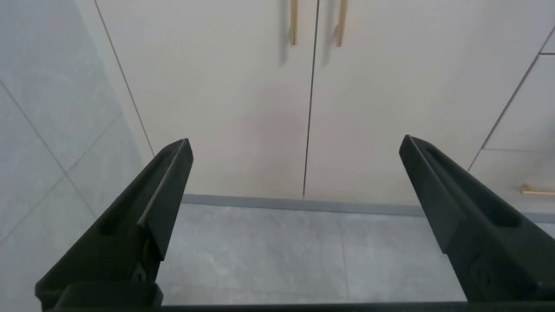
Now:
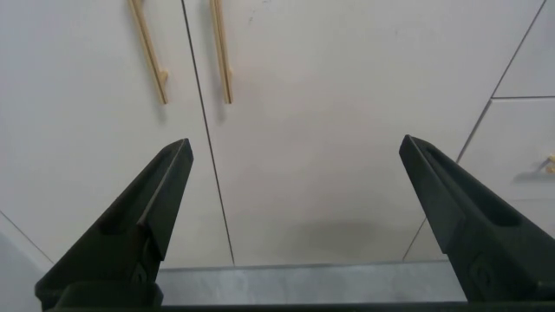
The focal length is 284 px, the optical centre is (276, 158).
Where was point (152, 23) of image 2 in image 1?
out of view
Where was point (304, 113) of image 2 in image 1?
[392, 58]
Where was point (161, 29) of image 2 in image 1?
out of view
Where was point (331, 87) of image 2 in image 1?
[414, 39]
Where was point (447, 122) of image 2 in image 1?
[495, 72]
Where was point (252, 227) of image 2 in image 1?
[329, 158]
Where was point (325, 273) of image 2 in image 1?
[373, 218]
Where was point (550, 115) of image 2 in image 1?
out of view
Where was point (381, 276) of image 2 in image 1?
[422, 224]
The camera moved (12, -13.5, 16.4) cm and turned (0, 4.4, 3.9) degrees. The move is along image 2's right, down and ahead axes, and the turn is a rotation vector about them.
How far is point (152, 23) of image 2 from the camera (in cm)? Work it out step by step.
In image 1: out of view, so can't triangulate
Depth ≈ 27.3 cm
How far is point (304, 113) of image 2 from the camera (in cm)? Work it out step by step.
In image 1: (392, 58)
Lens distortion: small
With the camera's turn undone = (392, 58) rotated by (0, -4.4, -3.9) degrees = (361, 54)
Shift in y = 54 - 113 = -59 px
Pixels from centre = 54 - 158 = -104 px
Depth = (focal length × move down - pixels from centre × move ahead) / shift = (284 × (-13.5) - (-104) × 16.4) / (-59) = (-3834 - (-1705.6)) / (-59) = -2128.4 / (-59) = 36.1 cm
